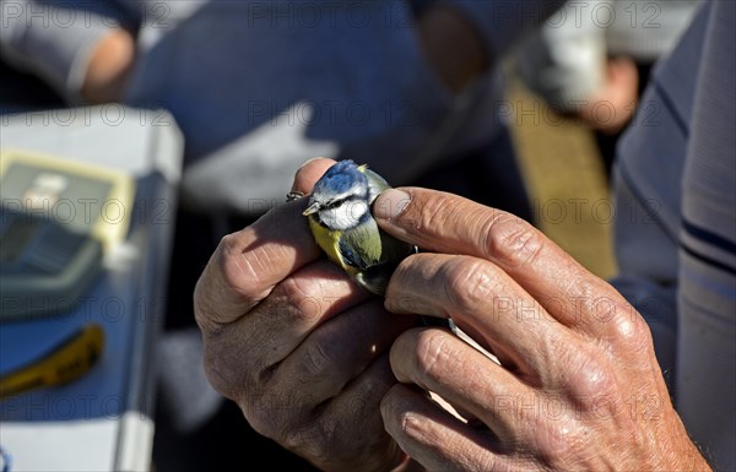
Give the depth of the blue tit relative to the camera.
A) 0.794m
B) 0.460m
B) 0.460m
